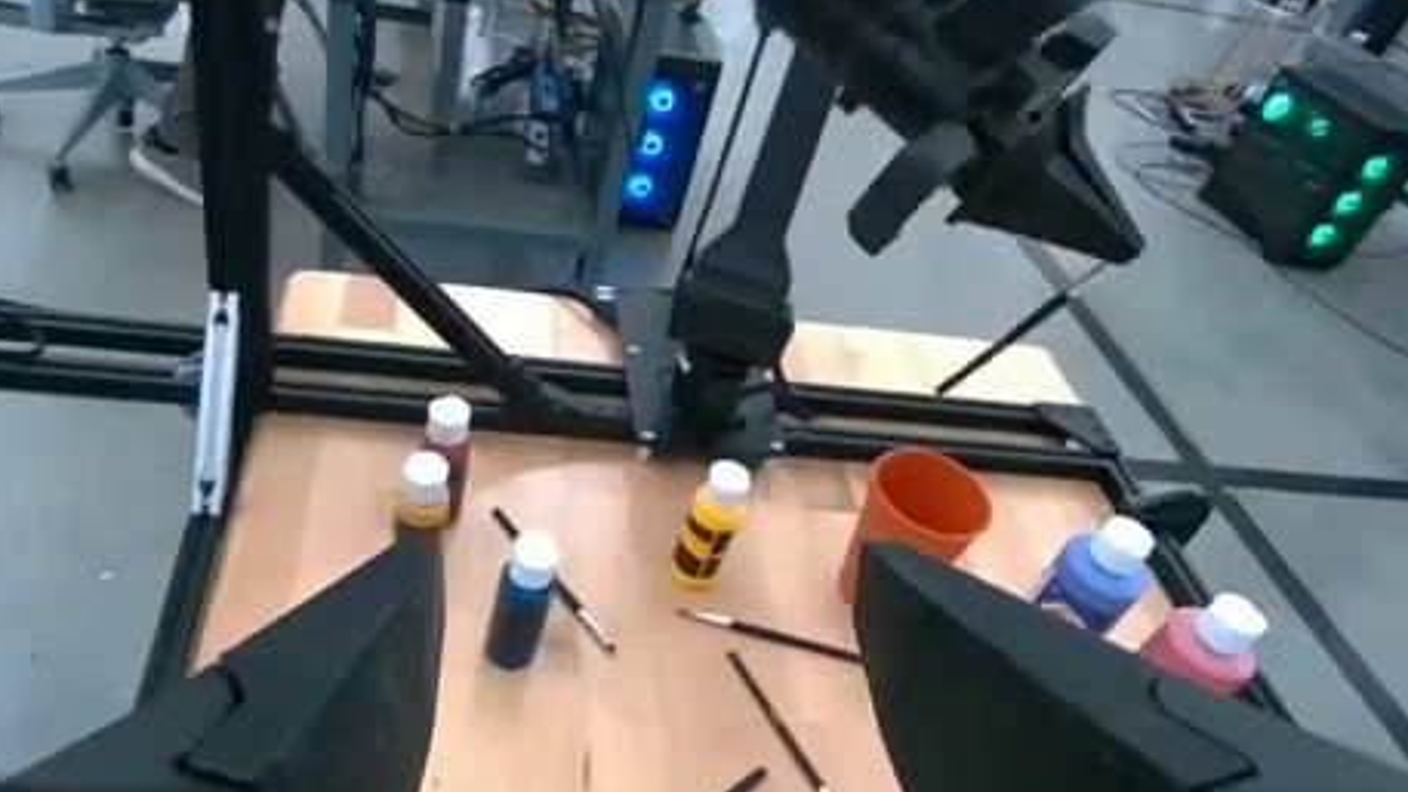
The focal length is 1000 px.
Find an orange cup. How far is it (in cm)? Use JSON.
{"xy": [925, 510], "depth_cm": 70.3}
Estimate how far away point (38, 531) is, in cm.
165.5
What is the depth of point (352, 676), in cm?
7.4
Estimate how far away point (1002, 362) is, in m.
0.98
